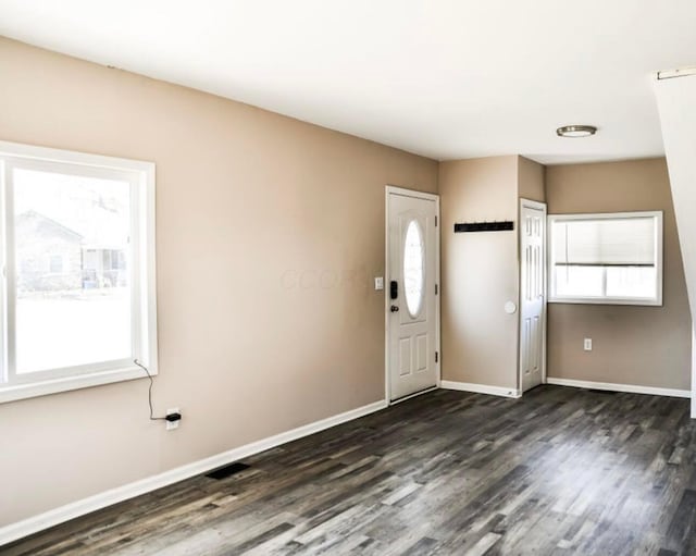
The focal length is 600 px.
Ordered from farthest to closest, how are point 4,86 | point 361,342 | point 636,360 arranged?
point 636,360 → point 361,342 → point 4,86

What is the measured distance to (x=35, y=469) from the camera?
3.07 metres

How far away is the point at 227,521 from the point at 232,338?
1291 millimetres

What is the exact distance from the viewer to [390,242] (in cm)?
573

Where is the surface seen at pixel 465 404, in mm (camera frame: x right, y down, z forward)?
(1147, 1227, 5824)

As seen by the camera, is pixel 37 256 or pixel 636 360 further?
pixel 636 360

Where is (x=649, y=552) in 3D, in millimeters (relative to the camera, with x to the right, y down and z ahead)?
(1431, 1299, 2840)

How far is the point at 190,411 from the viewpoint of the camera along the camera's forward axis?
384 centimetres

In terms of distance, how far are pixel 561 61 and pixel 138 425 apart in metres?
3.18

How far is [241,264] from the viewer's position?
4180 mm

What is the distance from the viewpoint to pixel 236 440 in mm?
4172

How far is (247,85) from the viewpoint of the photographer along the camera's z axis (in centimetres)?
375

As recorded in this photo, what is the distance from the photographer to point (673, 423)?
5.10m

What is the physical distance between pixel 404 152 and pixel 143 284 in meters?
3.23

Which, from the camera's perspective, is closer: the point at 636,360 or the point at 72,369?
the point at 72,369

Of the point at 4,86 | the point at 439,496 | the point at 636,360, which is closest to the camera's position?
the point at 4,86

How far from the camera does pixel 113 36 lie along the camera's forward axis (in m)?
2.94

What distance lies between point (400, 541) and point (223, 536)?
89cm

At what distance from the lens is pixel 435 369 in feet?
21.5

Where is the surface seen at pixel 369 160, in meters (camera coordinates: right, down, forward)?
(0.19, -1.07, 5.44)

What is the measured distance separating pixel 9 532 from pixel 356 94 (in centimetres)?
317

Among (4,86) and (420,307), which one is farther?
(420,307)

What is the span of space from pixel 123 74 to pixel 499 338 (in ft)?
14.4
